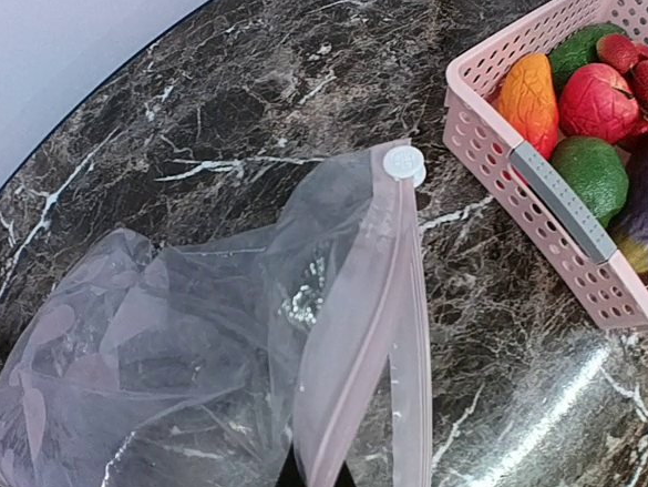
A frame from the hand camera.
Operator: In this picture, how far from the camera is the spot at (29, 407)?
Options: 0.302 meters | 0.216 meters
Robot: 0.216 meters
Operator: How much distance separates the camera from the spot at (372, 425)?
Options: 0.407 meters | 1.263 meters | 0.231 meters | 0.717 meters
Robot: 0.231 meters
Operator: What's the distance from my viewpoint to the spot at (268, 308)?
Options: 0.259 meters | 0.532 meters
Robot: 0.259 meters
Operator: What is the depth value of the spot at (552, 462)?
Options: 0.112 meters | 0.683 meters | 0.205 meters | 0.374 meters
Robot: 0.205 meters
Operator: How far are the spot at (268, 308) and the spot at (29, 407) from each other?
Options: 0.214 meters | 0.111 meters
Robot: 0.214 meters
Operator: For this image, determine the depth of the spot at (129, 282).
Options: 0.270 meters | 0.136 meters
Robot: 0.270 meters
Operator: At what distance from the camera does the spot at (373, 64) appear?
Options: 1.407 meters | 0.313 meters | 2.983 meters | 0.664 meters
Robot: 0.313 meters
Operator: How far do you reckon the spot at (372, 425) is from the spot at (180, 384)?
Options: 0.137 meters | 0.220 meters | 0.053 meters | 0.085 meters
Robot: 0.137 meters
